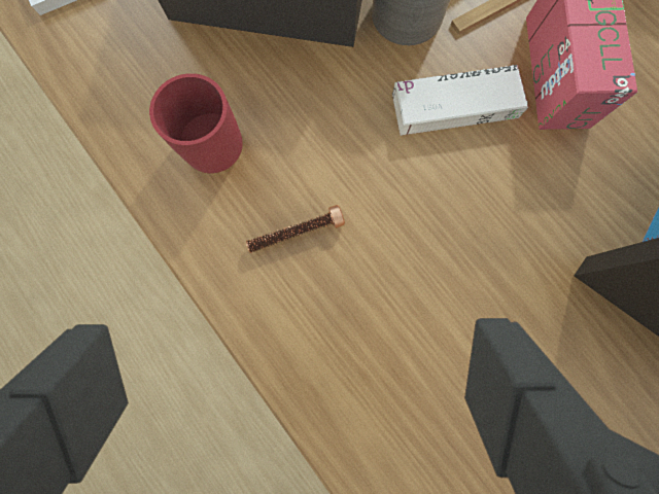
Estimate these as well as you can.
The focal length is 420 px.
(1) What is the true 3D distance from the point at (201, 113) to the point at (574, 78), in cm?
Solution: 20 cm
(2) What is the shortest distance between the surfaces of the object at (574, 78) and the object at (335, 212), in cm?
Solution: 13 cm
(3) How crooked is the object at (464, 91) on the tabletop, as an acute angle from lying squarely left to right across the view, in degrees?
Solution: 9°
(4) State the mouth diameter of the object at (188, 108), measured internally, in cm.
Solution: 3 cm
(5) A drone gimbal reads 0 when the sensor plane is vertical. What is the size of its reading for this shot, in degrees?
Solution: 79°
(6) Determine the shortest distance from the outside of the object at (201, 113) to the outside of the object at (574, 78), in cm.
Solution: 18 cm
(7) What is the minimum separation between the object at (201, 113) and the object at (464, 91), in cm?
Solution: 9 cm
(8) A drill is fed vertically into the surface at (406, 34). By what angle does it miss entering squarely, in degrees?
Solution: 90°
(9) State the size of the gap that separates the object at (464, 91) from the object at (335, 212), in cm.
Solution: 6 cm
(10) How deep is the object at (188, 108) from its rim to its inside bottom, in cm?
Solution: 4 cm
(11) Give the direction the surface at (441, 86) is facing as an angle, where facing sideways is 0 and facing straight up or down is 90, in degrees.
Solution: 90°
